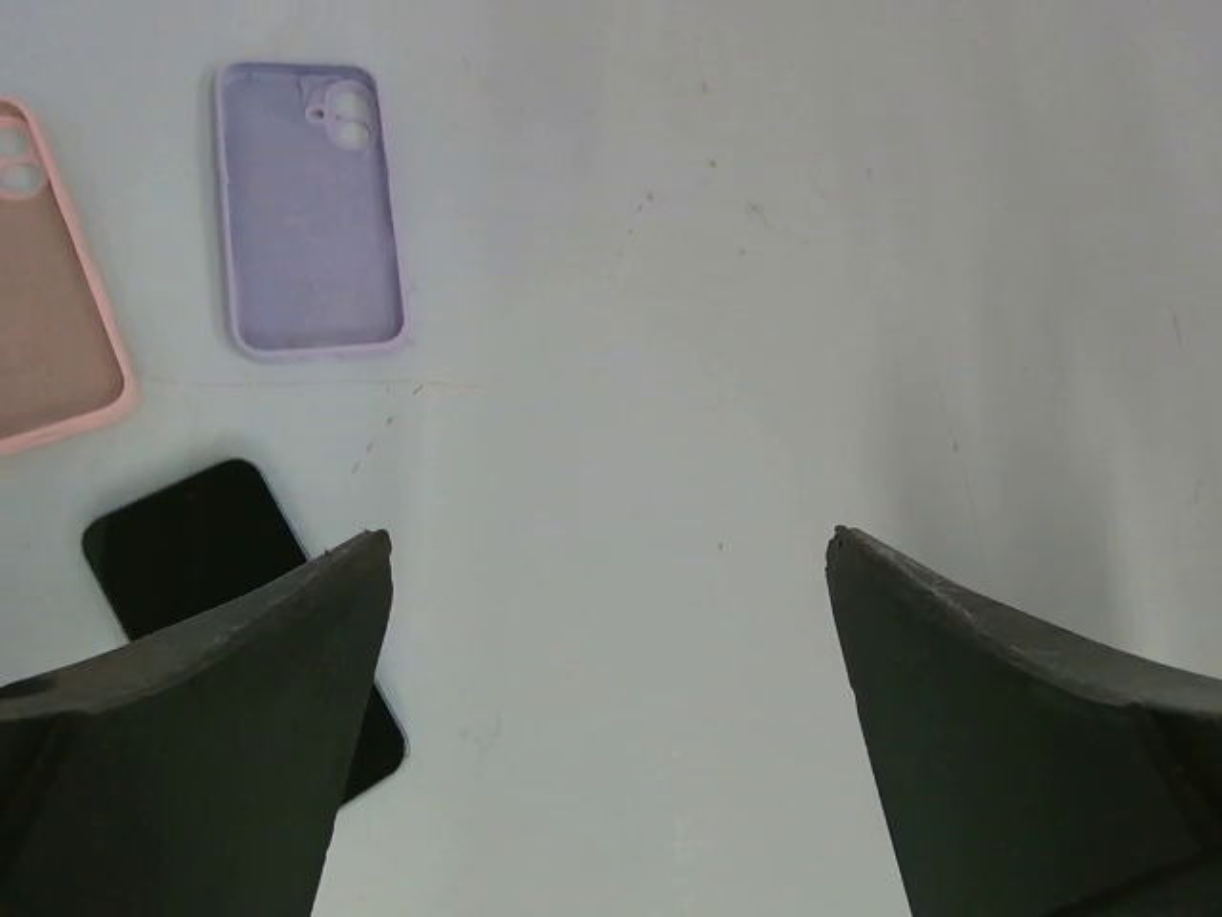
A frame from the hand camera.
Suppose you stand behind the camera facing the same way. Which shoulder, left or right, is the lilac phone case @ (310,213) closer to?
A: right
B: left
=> B
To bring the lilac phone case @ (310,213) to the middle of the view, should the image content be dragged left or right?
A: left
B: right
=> B
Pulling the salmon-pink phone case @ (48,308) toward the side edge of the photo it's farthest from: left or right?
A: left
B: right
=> B
